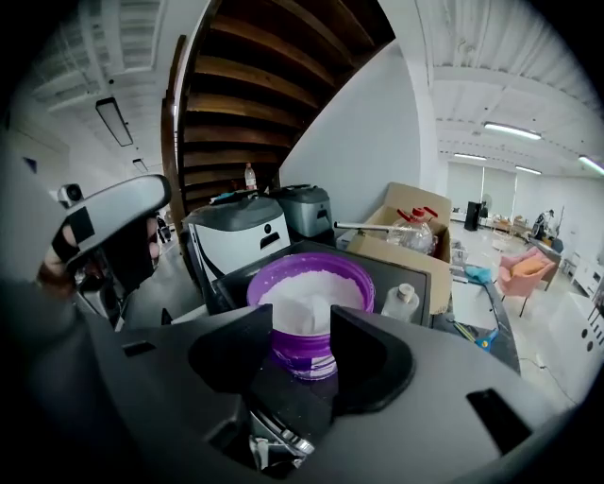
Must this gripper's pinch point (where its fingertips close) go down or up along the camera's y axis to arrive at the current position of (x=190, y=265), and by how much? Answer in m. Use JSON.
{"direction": "down", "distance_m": 0.296}

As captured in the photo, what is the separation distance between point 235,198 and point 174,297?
191.5cm

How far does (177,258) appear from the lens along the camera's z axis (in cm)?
255.0

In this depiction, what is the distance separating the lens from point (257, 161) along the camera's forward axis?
5.064ft

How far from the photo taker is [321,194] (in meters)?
1.262

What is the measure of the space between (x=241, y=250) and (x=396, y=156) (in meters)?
1.396

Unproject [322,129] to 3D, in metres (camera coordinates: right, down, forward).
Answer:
(0.213, -1.124, 1.289)

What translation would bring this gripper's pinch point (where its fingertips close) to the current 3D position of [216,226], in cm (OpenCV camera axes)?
(-38.7, -10.2, 49.4)

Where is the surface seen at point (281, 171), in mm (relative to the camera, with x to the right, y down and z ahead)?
(-278, -894, 1841)

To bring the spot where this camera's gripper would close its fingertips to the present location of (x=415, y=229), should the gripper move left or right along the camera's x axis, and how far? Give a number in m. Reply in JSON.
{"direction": "right", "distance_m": 0.576}

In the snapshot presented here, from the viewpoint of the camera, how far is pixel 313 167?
153.1cm

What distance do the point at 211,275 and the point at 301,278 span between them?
0.704m

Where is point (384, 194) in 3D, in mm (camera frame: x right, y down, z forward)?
(767, -397, 1192)

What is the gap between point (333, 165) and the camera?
138.8cm

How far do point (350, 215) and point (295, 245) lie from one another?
99.8cm

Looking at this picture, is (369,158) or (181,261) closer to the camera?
(369,158)

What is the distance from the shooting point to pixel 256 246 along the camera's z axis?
70.3 centimetres

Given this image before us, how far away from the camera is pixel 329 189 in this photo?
1.518 meters

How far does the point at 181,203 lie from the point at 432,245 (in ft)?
7.261

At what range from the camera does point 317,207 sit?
4.027 ft

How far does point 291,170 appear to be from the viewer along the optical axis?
1.737 meters

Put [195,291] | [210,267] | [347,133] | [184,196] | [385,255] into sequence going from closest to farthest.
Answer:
[385,255] → [210,267] → [347,133] → [184,196] → [195,291]

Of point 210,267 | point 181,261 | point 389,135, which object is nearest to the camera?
point 210,267

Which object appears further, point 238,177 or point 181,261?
point 181,261

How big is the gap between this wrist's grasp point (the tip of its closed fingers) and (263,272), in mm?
116

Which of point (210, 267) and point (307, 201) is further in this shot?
point (307, 201)

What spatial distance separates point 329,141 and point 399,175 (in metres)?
0.764
